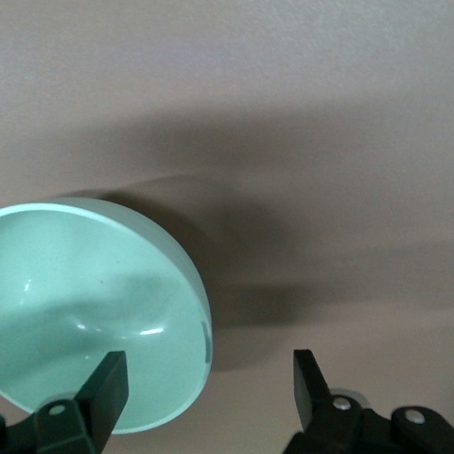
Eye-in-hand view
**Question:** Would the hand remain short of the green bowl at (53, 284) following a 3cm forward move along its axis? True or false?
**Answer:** true

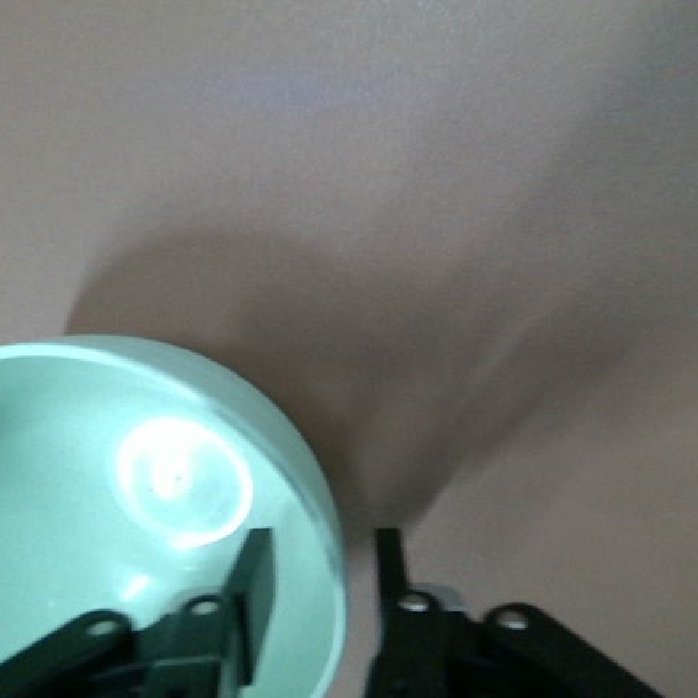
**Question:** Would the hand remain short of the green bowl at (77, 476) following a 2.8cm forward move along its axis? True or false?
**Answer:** false

